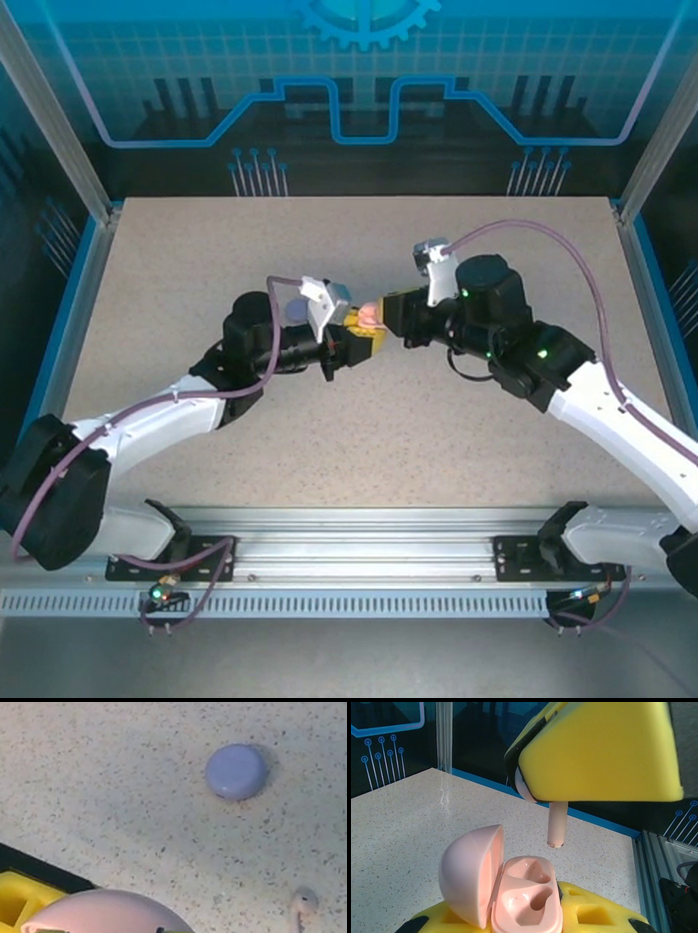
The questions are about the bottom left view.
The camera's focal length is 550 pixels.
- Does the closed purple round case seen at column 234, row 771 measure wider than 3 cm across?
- yes
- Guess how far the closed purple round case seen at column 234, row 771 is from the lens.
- 43.8 cm
